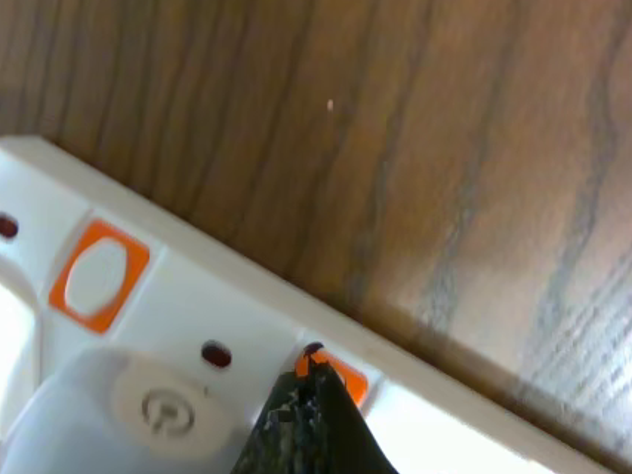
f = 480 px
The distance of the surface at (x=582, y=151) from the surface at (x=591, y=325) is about 4cm.
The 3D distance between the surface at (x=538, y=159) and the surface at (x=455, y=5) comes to 4cm.
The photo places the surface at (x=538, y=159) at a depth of 10cm.
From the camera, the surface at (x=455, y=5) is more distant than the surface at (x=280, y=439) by 3cm.
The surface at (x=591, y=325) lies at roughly 11cm from the camera.
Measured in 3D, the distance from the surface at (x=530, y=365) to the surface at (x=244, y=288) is 7cm.
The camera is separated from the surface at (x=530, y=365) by 12cm.
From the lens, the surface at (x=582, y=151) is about 10cm away.
